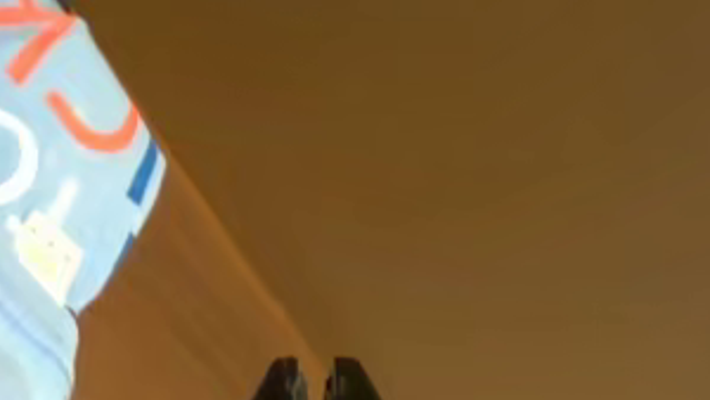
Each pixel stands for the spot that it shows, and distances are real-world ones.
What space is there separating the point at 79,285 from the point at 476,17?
0.868ft

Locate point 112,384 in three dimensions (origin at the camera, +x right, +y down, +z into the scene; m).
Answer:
(-0.137, 0.103, 0.439)

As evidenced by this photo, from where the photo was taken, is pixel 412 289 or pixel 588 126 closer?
pixel 588 126

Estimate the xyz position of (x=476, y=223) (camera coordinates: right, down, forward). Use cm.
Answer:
(8.0, 1.4, 51.9)

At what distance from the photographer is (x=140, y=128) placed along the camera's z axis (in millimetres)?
302

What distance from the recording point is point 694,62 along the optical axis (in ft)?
1.350

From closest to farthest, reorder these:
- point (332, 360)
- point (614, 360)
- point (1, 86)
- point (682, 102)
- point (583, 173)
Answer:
point (1, 86), point (682, 102), point (583, 173), point (614, 360), point (332, 360)

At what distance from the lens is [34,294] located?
0.248m

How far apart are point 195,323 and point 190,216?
0.074 metres

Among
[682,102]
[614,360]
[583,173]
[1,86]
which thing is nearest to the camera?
[1,86]

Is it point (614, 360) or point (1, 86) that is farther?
point (614, 360)

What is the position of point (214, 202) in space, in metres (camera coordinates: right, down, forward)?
(-0.104, 0.001, 0.563)

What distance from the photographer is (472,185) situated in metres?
0.499

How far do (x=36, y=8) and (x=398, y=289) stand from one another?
36.9cm

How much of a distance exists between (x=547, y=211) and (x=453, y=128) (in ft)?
0.274

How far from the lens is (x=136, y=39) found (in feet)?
1.610

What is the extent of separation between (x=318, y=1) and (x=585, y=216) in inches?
8.47

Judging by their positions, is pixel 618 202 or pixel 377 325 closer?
pixel 618 202

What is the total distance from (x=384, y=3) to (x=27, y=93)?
23.4cm

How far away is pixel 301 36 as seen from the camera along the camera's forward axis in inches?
18.13

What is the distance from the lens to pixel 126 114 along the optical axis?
295mm

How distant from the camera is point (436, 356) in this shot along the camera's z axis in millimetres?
612

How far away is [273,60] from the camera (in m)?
0.477
